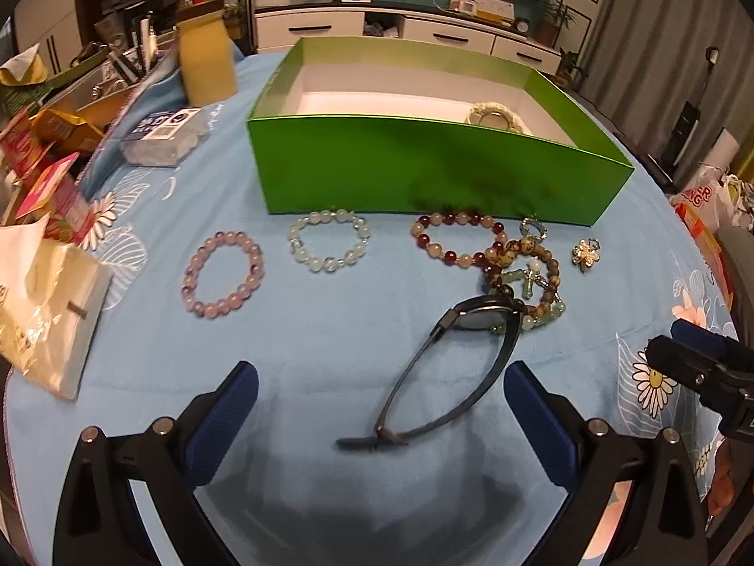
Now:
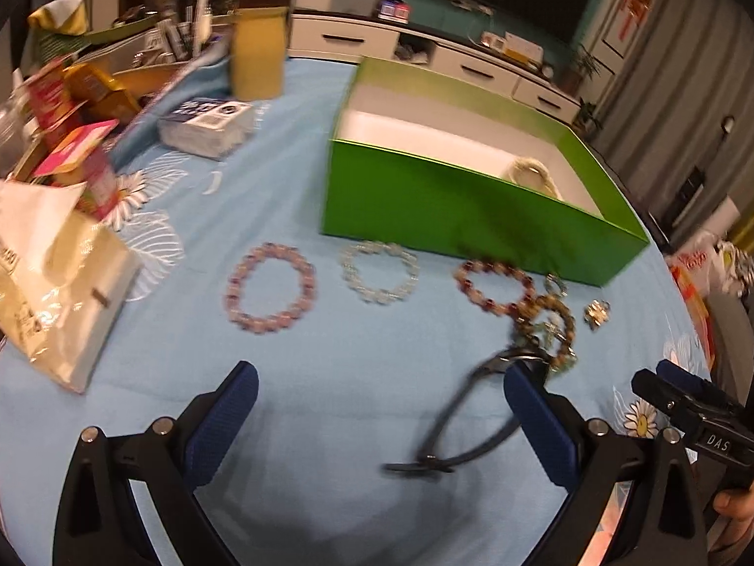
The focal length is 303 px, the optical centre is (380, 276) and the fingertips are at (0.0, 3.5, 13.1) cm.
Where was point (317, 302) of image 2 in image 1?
[264, 280]
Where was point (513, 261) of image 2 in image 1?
[480, 209]
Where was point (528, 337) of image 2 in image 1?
[497, 286]
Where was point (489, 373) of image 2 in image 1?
[444, 330]
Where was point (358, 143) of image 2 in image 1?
[283, 117]
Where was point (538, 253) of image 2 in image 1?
[510, 197]
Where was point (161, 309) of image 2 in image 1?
[131, 311]
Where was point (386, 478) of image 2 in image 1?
[344, 454]
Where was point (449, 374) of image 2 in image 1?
[406, 336]
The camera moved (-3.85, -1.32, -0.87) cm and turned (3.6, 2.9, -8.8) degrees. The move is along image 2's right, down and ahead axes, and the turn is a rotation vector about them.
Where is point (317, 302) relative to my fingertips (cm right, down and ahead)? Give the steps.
Match in image 1: (264, 280)
Lens distortion: small
With the camera's turn undone = (264, 280) rotated by (-3.6, -2.9, 8.8) degrees = (245, 280)
Disparity in x = 245 − 317 = -72 px
Pixels from centre = 245 − 380 = -135 px
Depth = (focal length × move right − pixels from centre × move ahead) / disparity = (303 × (-3.85) − (-135) × (-0.87)) / (-72) = (-1166.55 − 117.45) / (-72) = -1284 / (-72) = 17.8 cm
Right of the camera = (x − centre x) × depth / focal length = (317 − 380) × 17.8 / 303 = -3.7 cm
Down from the camera = (y − centre y) × depth / focal length = (302 − 276) × 17.8 / 303 = 1.5 cm
Offset = (right, down, depth) − fingertips = (-3.7, 1.5, 17.8) − (0.0, 3.5, 13.1) = (-3.7, -2.0, 4.7) cm
Between the fingers? no
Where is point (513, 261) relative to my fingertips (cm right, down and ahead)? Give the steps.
Match in image 1: (480, 209)
Lens distortion: too large to triangulate
Depth by eye ≈ 21.6 cm
Right of the camera ≈ 10.2 cm
Down from the camera ≈ -1.2 cm
Offset = (right, down, depth) − fingertips = (10.2, -1.2, 21.6) − (0.0, 3.5, 13.1) = (10.2, -4.7, 8.5) cm
Between the fingers? no
